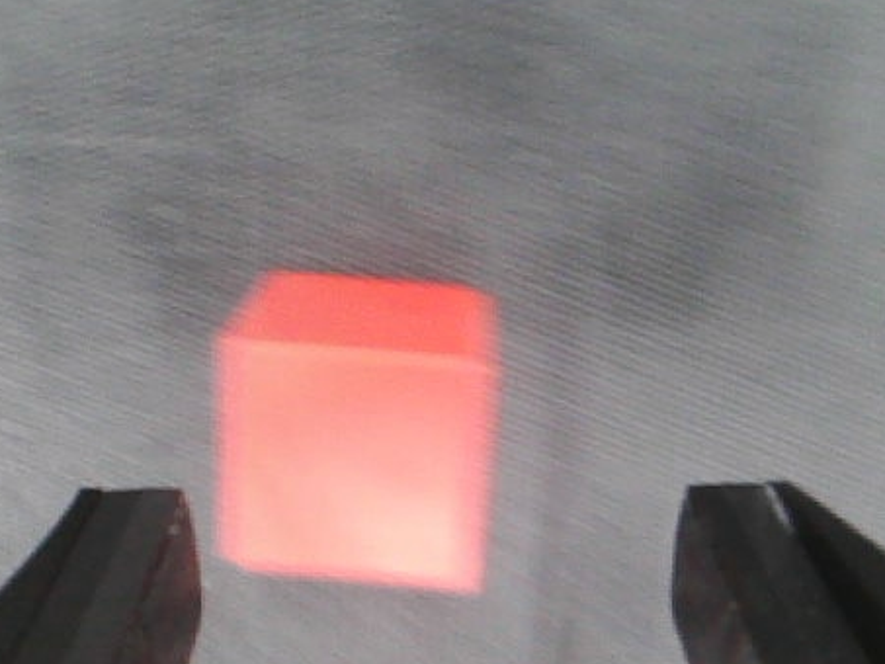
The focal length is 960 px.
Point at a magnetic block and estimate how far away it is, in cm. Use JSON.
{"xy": [356, 383], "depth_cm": 12.9}
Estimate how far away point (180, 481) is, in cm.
16.8
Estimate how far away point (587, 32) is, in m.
0.141
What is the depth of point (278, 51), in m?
0.145
